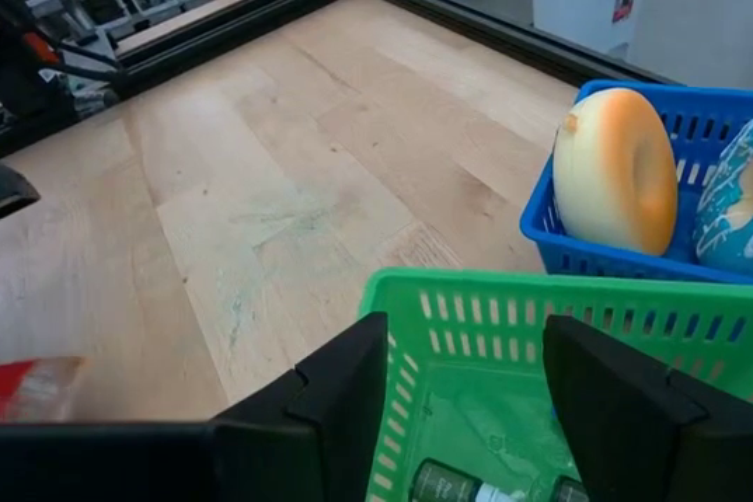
gripper to the green basket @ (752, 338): go left or go right? Answer: Right
Please estimate how far the red popcorn packet lies ahead of the gripper tips along its pointing axis. Measure in cm. No need to be exact. Answer: 9 cm
Find the distance between the green basket and the camera. Measure in cm. No need to be exact. Answer: 15 cm
Report the red popcorn packet's offset above or below the gripper's aim line in the gripper frame. Measure in cm. No need to be exact. Answer: Down: 9 cm
